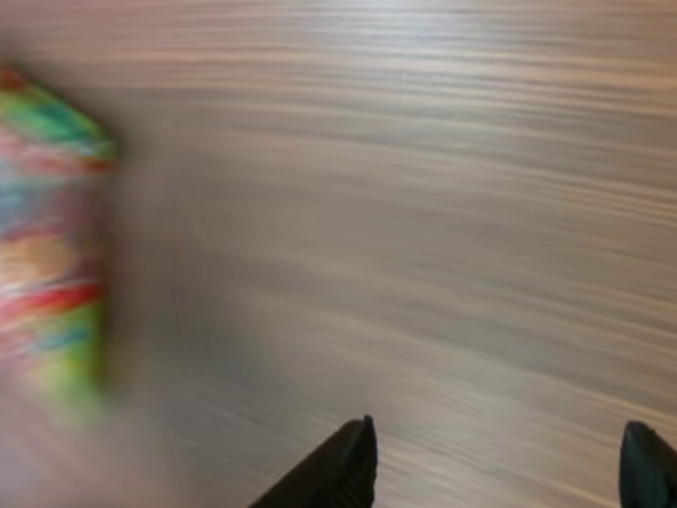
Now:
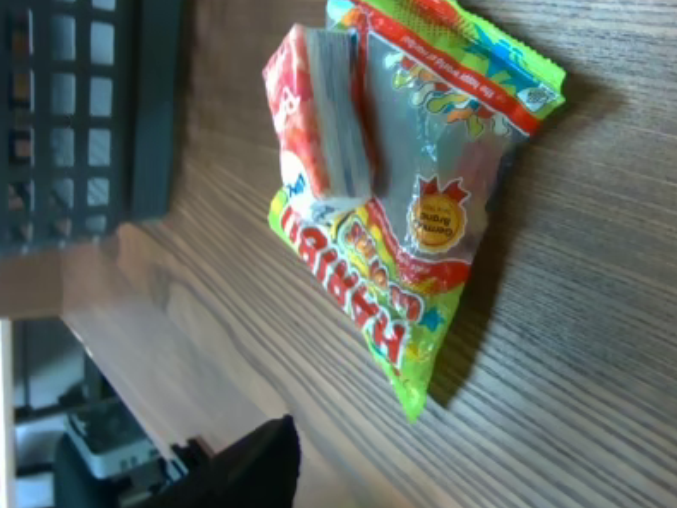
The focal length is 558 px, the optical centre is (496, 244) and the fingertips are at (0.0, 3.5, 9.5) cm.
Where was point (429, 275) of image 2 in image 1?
[49, 301]
